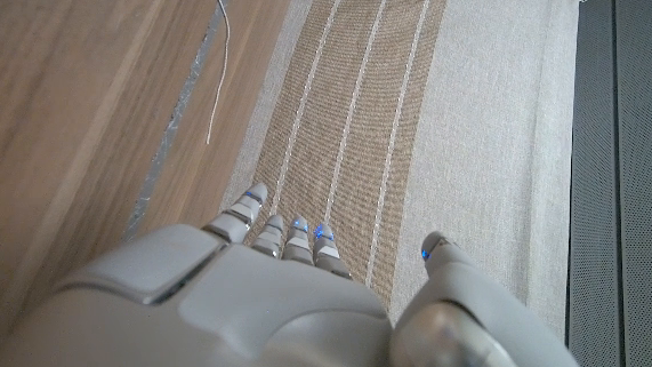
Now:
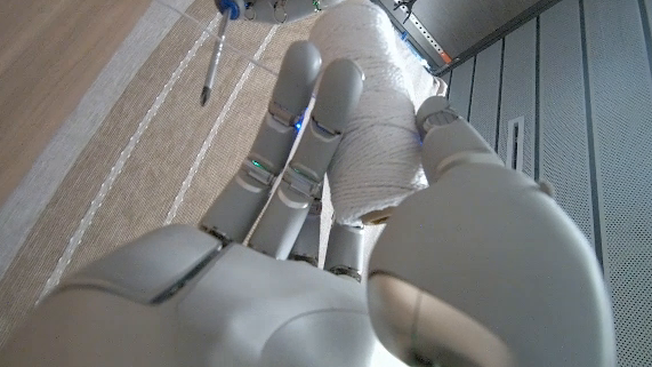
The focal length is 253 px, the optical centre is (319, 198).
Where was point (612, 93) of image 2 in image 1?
out of view
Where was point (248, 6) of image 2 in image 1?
out of view
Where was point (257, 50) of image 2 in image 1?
[381, 2]
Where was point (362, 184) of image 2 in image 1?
out of view
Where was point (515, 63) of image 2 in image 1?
out of view
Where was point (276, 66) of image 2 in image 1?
[401, 11]
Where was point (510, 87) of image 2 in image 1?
out of view
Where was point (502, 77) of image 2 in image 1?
out of view
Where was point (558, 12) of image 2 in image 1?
out of view
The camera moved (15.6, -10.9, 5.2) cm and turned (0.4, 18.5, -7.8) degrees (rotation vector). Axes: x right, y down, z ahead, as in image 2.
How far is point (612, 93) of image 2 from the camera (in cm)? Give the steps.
Match in image 1: out of view, so can't triangulate
Estimated depth ≈ 103.0 cm
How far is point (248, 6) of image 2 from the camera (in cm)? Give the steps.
Match in image 1: out of view, so can't triangulate
Estimated depth ≈ 25.7 cm
